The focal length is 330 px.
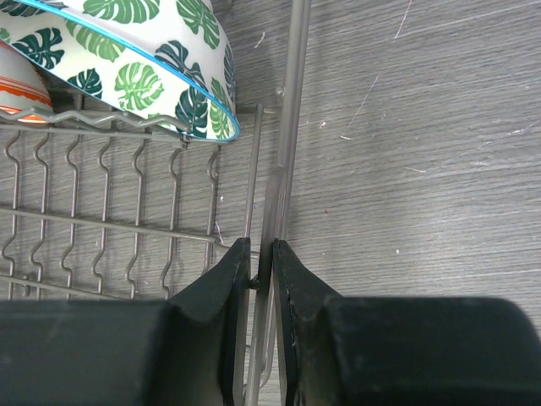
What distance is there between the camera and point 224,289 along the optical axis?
0.087 m

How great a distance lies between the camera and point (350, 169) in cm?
21.7

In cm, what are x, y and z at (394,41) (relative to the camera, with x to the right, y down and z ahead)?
(8.0, -10.4, 20.6)

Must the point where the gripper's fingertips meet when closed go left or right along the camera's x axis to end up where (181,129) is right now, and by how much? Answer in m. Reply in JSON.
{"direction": "left", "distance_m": 0.054}

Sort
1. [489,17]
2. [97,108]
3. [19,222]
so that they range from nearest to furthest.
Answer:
[489,17]
[97,108]
[19,222]

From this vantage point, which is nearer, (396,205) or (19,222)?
(396,205)

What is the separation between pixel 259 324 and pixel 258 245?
9.1 centimetres

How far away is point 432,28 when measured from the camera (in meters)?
0.200

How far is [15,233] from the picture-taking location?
11.02 inches

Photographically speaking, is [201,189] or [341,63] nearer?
[341,63]

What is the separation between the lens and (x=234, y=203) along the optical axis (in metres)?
0.236

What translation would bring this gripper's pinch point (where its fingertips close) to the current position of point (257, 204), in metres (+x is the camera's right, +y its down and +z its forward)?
(-0.004, -0.020, 0.083)

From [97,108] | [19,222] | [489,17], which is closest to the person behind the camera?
[489,17]

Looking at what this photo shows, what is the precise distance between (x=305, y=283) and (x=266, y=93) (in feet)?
0.546

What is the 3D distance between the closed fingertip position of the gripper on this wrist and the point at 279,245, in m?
0.021

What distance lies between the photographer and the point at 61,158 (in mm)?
265

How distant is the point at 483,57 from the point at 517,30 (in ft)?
0.070

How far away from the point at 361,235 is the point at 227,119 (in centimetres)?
11.3

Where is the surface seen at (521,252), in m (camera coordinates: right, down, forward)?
(0.154, 0.027, 0.197)

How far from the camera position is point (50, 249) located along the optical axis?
0.273 m

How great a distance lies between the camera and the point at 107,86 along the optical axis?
20.5 centimetres

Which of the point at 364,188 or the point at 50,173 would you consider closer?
the point at 364,188

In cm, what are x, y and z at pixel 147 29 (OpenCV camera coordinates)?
(-4.2, -6.3, 11.6)

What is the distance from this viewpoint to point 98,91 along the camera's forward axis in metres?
0.205

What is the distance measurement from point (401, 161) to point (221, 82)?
4.99 inches

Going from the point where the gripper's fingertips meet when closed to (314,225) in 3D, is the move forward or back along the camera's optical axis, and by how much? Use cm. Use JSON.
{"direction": "forward", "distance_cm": 7.5}

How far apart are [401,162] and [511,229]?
76 millimetres
